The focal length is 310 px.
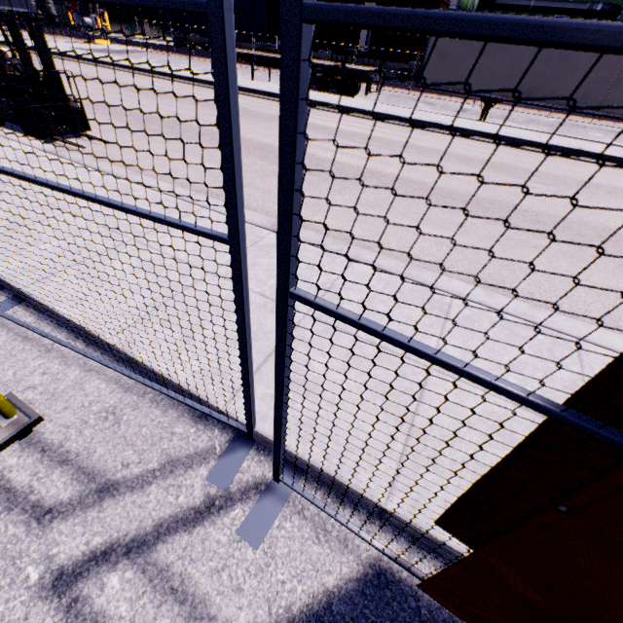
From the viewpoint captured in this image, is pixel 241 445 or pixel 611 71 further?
pixel 611 71

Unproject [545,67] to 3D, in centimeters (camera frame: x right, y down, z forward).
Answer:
(975, -1015, 1297)

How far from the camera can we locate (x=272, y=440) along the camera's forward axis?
2.12 meters

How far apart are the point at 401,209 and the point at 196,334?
4.83 metres

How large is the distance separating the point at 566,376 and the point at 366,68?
1934cm

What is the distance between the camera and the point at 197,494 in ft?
6.45

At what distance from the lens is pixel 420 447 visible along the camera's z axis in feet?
7.15

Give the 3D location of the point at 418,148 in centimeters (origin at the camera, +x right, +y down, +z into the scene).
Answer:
(343, -525, 1003)

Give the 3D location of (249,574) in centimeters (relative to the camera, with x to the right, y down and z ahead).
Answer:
(-34, 144, 170)

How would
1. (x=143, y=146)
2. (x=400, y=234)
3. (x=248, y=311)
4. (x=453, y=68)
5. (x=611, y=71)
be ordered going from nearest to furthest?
1. (x=248, y=311)
2. (x=400, y=234)
3. (x=143, y=146)
4. (x=611, y=71)
5. (x=453, y=68)

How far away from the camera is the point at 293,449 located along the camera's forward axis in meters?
2.09

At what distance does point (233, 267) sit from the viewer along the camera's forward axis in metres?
1.29

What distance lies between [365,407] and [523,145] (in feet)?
6.96

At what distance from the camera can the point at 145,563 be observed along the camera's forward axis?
170 cm

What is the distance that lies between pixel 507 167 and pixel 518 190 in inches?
82.5

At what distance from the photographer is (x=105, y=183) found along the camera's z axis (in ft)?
16.8

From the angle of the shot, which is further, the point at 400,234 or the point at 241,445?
the point at 400,234

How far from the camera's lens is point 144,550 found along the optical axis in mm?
1738

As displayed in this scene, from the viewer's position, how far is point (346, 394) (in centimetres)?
245

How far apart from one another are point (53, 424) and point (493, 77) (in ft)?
62.6

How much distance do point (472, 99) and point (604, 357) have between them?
2292 cm

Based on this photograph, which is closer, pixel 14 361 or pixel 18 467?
pixel 18 467

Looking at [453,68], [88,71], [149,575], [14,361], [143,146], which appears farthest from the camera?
[88,71]
